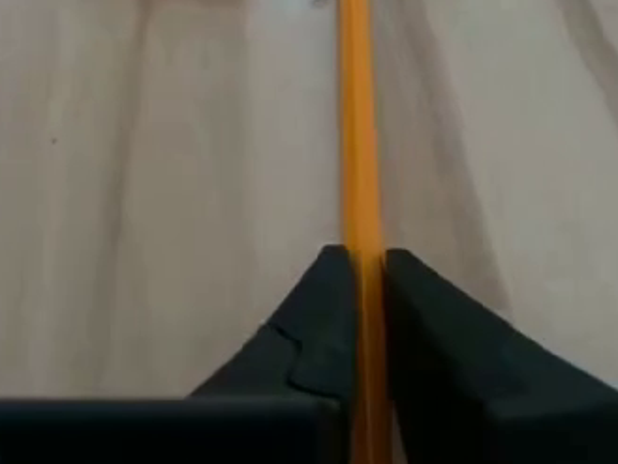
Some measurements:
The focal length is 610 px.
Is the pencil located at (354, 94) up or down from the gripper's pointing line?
Shift up.
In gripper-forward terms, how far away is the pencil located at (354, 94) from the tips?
2.4 cm from the fingertips.
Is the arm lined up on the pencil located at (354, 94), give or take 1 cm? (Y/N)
N
